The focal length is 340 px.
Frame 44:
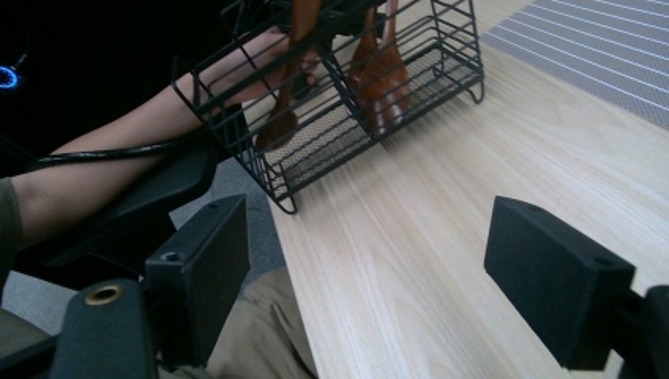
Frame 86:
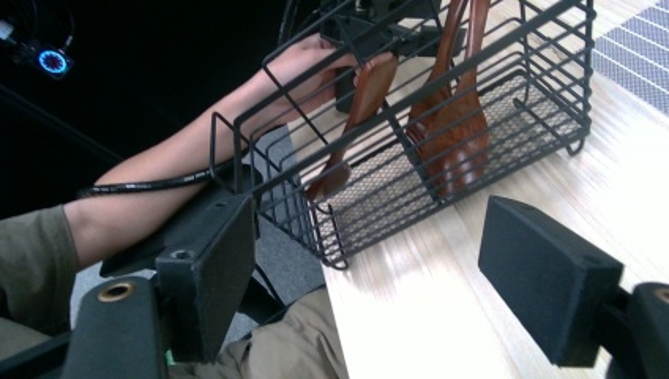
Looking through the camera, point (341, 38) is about 308 millimeters away.
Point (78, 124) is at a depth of 1006 millimeters.
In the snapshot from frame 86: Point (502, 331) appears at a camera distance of 209 millimeters.
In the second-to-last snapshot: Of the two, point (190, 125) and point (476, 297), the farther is point (190, 125).
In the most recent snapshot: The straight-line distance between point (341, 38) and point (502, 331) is 261 millimeters.
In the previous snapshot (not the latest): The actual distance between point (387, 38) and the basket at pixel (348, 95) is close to 52 millimeters.
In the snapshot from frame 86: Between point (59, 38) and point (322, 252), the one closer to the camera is point (322, 252).
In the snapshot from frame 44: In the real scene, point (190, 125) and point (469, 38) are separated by 319 millimeters, point to point.
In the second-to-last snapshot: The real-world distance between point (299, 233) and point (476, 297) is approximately 152 millimeters.
